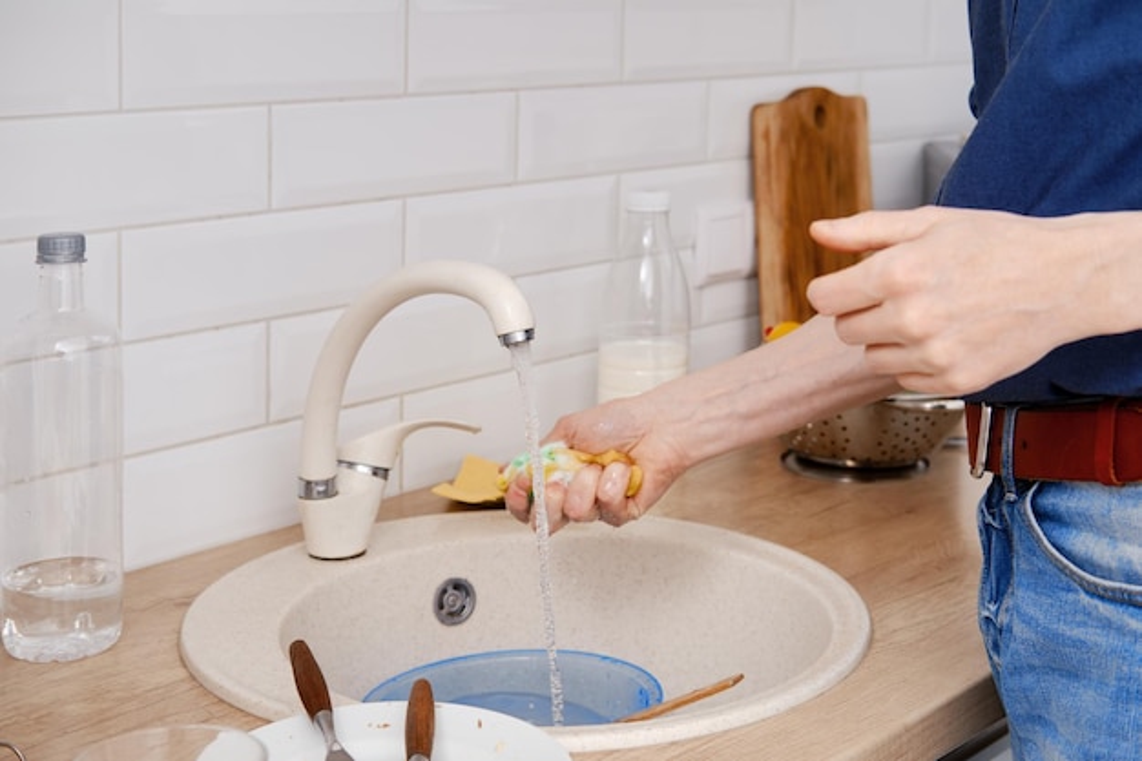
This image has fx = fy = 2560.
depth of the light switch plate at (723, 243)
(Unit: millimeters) 2509 millimeters
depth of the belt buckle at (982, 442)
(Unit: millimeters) 1842 millimeters
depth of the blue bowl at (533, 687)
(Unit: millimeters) 2121 millimeters
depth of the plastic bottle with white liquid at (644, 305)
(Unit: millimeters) 2381 millimeters
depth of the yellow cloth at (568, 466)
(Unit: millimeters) 2003 millimeters
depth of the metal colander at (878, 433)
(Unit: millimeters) 2319 millimeters
